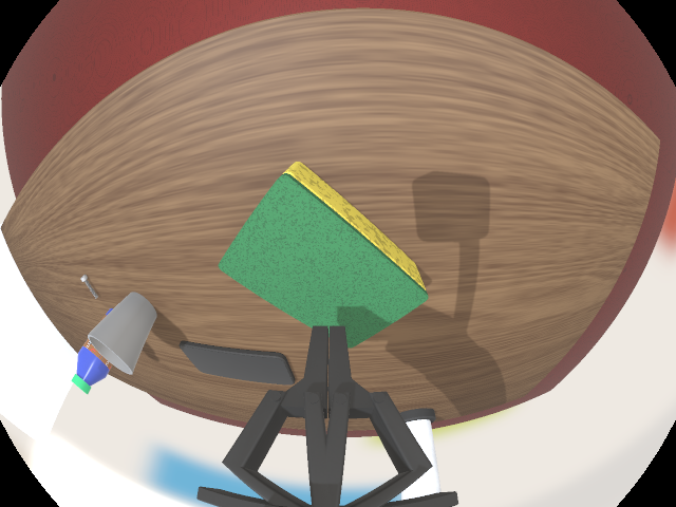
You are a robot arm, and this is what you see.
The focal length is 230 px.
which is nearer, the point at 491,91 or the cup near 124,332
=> the point at 491,91
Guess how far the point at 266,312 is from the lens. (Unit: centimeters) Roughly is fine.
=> 20 centimetres
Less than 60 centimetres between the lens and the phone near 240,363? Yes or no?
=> yes
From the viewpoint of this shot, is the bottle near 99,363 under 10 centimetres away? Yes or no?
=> no
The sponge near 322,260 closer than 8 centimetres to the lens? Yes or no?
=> no
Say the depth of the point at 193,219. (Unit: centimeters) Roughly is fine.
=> 15 centimetres
